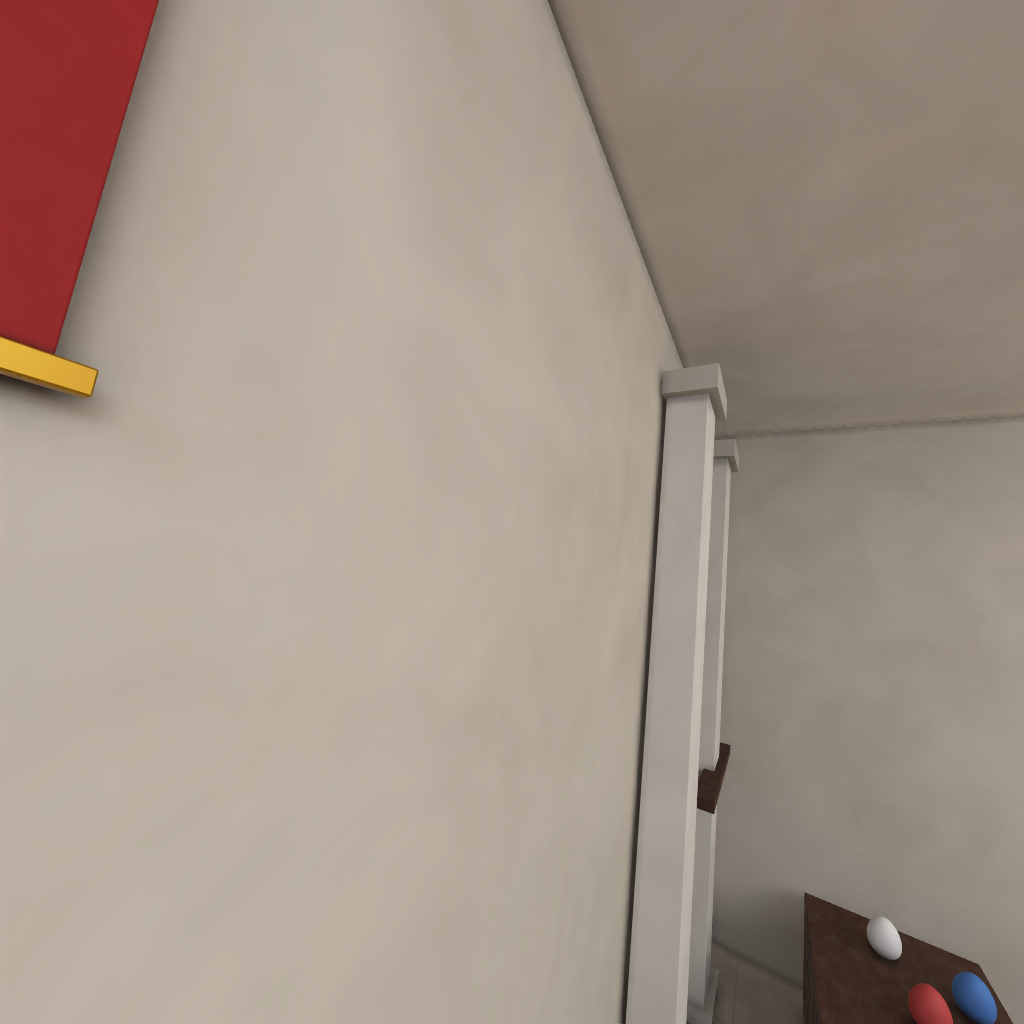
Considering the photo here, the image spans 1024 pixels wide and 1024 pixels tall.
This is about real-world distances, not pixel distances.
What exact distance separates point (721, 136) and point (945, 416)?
234.7 cm

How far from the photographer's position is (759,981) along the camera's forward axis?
90.16 inches

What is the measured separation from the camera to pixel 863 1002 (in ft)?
5.37

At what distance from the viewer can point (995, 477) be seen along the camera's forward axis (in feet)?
7.39

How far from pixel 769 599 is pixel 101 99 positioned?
125.79 inches

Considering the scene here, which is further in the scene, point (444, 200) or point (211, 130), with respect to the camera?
point (444, 200)

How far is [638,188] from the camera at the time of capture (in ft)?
4.01

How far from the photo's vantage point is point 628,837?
1486mm

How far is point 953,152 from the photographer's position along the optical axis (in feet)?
3.39

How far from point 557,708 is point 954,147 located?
1666 millimetres

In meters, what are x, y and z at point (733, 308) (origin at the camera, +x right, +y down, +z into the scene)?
(0.893, -0.820, 1.679)

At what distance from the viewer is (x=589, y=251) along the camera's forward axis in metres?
1.06

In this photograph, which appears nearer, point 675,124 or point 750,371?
point 675,124

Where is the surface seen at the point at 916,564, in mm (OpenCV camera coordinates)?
(2283, 296, 2352)

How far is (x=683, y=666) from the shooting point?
5.060 ft

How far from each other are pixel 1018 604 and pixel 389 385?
323.6 centimetres

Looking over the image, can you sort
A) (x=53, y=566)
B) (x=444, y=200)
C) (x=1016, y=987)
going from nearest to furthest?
(x=53, y=566), (x=444, y=200), (x=1016, y=987)

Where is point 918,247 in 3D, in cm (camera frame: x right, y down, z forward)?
(127.5, -83.0, 130.7)

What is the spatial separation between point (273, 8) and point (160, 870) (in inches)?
30.18

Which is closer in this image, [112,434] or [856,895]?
[112,434]

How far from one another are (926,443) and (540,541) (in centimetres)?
285.7

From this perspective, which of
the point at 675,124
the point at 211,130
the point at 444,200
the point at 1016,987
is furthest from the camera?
the point at 1016,987

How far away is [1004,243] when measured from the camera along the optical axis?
125.9cm
